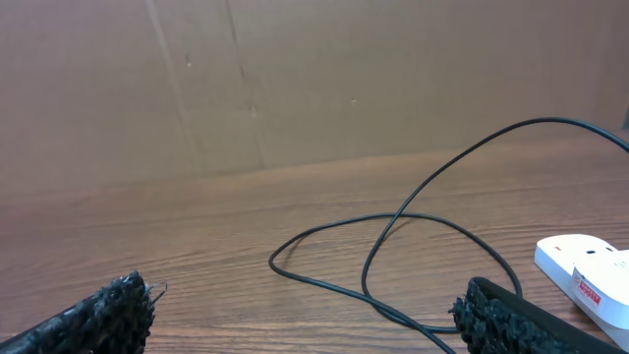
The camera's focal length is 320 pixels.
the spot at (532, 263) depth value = 0.324 m
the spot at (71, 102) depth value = 0.637 m
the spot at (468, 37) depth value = 0.527 m
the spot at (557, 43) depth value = 0.519 m
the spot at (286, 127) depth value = 0.618 m
